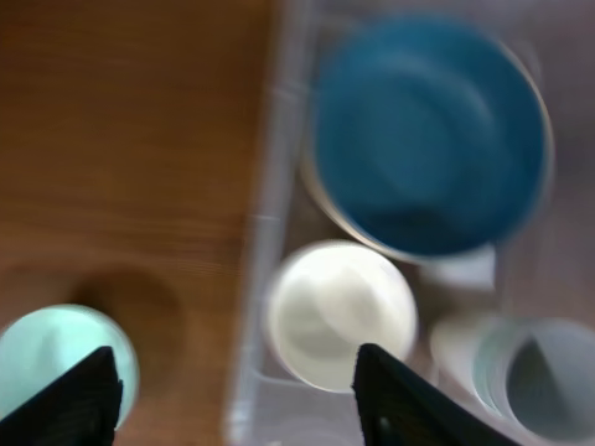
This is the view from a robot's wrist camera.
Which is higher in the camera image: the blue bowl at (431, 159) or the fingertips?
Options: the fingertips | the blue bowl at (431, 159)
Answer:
the blue bowl at (431, 159)
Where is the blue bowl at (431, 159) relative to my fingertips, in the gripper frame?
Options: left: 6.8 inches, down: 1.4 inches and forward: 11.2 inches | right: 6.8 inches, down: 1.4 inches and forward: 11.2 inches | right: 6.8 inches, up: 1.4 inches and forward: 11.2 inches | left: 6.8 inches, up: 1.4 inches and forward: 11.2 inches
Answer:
right: 6.8 inches, down: 1.4 inches and forward: 11.2 inches
